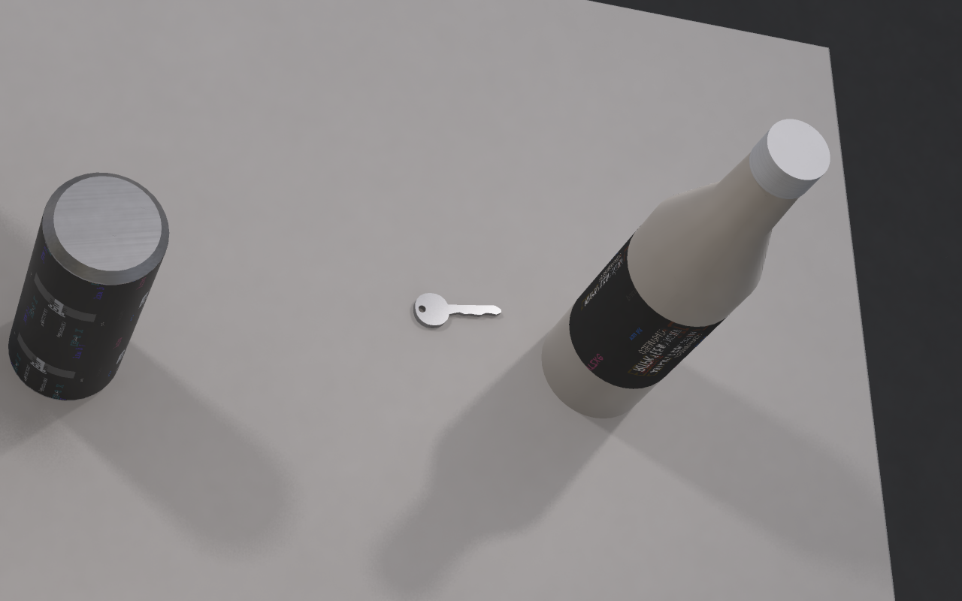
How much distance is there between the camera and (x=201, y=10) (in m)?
1.00

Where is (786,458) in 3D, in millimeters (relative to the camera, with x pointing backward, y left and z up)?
(-1002, -165, -85)

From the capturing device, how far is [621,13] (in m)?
1.10

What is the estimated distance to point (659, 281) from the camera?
859mm

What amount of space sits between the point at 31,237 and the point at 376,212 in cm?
18.1

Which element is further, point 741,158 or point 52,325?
point 741,158

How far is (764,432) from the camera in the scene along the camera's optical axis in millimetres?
1005

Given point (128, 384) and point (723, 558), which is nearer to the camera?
point (128, 384)

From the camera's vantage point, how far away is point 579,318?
0.93 metres

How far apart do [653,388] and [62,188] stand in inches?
13.99

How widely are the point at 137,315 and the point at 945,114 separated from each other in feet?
4.93

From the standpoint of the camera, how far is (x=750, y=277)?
854 millimetres

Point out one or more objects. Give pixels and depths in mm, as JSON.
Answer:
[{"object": "key", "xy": [443, 310], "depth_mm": 967}, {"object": "can", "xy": [86, 285], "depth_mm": 772}]

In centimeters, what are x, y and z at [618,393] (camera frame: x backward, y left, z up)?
(-94.5, -7.0, -4.7)

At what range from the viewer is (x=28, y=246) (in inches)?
35.79

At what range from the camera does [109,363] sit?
854 millimetres

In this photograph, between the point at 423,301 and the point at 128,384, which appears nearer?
the point at 128,384

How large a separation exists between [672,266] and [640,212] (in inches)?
7.64
